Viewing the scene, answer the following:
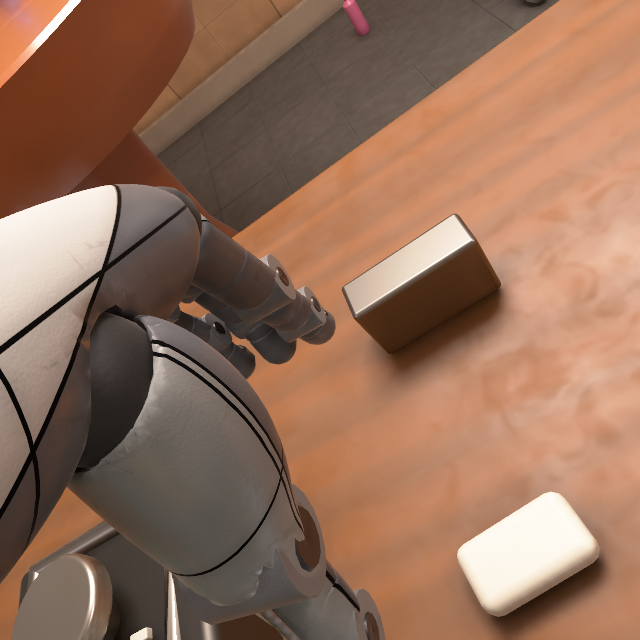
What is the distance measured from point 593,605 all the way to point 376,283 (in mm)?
230

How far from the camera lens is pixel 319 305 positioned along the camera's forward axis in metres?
0.210

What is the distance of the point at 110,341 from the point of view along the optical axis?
0.083 metres

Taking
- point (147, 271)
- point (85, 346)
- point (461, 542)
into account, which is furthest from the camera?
point (461, 542)

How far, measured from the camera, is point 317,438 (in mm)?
442

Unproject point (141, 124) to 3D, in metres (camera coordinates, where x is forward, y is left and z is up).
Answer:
(2.773, 0.865, 0.947)

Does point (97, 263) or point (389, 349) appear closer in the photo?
point (97, 263)

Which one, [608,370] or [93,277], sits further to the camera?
[608,370]

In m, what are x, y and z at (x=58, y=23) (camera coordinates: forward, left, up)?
(0.953, 0.436, 0.494)

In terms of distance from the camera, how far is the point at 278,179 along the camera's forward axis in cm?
215.4

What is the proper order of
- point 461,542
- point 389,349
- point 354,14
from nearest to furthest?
point 461,542, point 389,349, point 354,14

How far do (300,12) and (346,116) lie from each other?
786 mm

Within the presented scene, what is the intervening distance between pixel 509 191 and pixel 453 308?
4.66 inches

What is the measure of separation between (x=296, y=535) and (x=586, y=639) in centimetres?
25.8

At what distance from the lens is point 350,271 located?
516mm

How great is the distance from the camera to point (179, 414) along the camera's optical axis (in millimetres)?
85

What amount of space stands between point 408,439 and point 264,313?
9.73 inches

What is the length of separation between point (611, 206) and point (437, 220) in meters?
0.136

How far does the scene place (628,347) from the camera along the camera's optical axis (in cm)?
35.1

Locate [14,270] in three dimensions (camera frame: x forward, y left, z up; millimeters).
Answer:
(75, 40, 7)

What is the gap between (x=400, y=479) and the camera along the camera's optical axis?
15.26 inches

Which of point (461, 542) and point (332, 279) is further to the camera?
point (332, 279)

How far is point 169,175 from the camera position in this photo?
152.8 cm
